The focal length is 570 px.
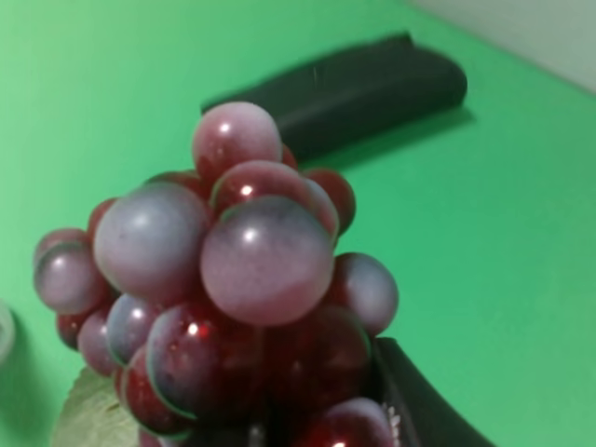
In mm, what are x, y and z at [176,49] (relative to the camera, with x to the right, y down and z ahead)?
(-89, -126, 413)

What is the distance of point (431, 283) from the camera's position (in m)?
0.353

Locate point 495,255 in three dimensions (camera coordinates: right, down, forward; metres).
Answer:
(0.124, 0.020, 0.361)

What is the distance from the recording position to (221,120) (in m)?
0.107

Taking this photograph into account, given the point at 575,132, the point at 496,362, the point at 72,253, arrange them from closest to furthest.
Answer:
the point at 72,253, the point at 496,362, the point at 575,132

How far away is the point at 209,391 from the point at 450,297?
0.939 ft

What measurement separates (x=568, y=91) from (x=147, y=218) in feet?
1.329

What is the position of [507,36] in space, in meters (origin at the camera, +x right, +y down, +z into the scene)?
(0.157, -0.142, 0.433)

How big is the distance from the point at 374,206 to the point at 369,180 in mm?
19

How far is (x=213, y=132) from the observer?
107mm

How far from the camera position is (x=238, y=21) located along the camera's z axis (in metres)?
0.425

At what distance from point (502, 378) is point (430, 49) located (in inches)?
8.75

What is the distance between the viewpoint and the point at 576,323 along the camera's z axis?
13.52 inches

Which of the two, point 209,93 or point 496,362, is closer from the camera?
point 496,362

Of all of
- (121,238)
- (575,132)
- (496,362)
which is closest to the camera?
(121,238)

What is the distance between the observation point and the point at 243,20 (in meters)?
0.426

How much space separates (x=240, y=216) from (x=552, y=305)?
1.024 feet

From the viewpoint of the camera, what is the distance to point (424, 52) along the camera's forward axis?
391 mm

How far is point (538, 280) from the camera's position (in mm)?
354

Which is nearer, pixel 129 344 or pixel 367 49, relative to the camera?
pixel 129 344

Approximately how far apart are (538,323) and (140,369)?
30.2 cm

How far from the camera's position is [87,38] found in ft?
1.358

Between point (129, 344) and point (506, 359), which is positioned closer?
point (129, 344)
